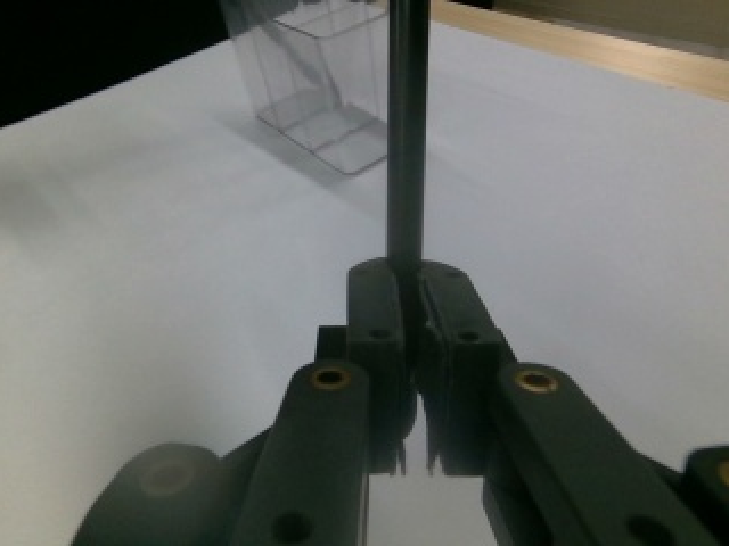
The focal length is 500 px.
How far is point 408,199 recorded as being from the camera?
0.084 metres

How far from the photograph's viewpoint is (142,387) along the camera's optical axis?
21.7 centimetres

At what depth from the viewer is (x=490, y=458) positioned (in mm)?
75

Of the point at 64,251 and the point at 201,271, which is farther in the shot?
the point at 64,251

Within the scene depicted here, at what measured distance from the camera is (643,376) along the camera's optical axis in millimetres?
189

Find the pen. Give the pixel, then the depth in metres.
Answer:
[406,137], 0.081 metres

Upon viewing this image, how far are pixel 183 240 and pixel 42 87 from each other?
0.537m

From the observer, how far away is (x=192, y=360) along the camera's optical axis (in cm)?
22.4

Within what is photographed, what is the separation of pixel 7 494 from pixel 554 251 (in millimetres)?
256

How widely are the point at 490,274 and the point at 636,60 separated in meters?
0.292

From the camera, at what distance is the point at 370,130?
0.977 feet

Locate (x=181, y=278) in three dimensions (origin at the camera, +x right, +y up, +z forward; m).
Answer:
(-0.098, -0.003, 0.264)

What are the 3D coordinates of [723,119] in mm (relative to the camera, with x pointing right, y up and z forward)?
(215, 92, 296)

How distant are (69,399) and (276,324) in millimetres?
97

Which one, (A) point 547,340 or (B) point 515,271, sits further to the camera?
(B) point 515,271

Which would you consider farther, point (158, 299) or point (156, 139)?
point (156, 139)

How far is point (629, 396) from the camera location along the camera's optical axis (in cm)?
18.4

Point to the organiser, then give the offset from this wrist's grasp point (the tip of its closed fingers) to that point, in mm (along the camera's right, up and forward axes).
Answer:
[324, 80], offset (-29, 109, 151)

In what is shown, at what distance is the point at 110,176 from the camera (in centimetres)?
34.8
